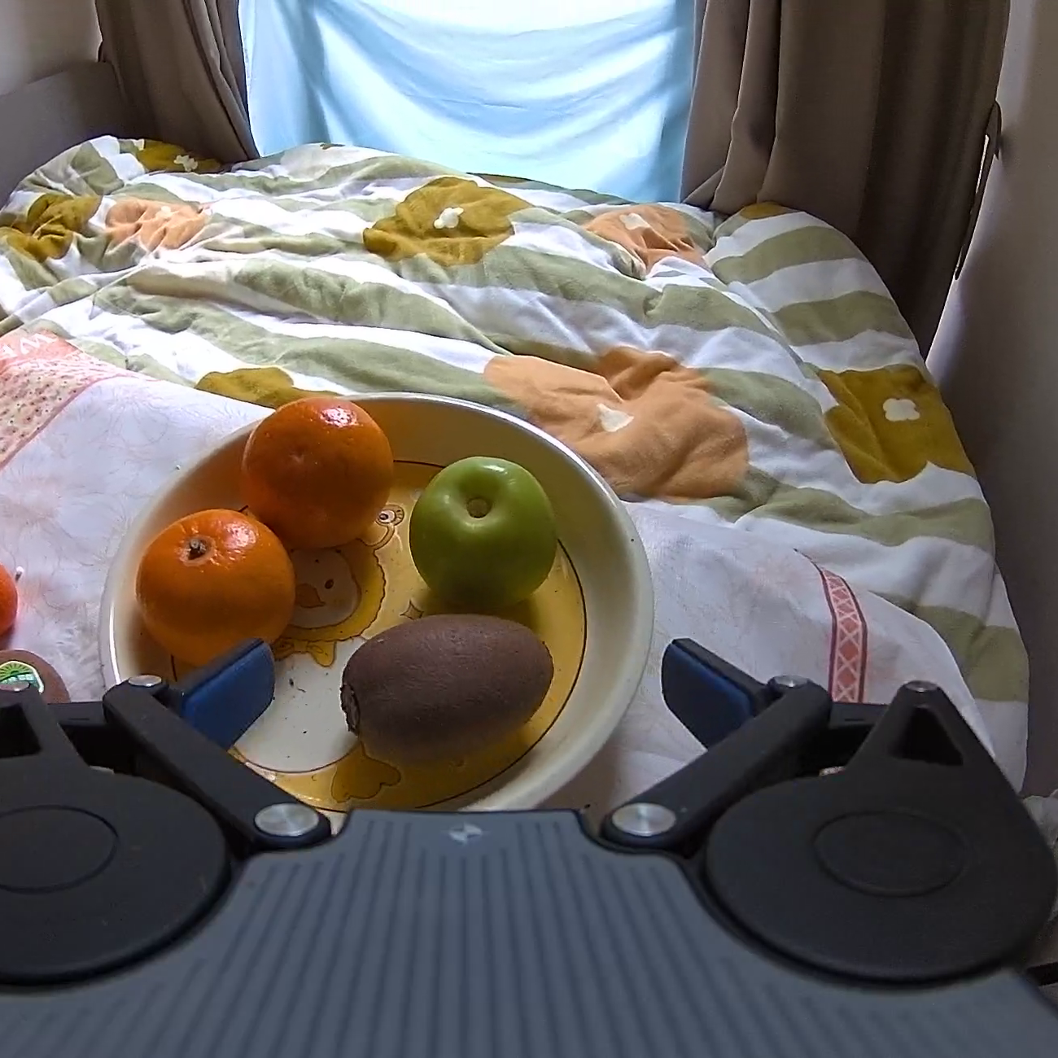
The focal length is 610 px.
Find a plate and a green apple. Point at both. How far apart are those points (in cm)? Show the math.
Plate: pixel (592, 611), depth ~ 22.3 cm
Green apple: pixel (483, 534), depth ~ 20.2 cm
Gap in the image plane ~ 5.2 cm
Depth gap = 22.3 - 20.2 = 2.1 cm
Distance = sqrt(gap in the image plane**2 + depth gap**2) = sqrt(5.2**2 + 2.1**2) = 5.6 cm
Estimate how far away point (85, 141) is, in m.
1.177
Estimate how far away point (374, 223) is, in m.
0.921
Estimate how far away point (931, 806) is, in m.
0.047
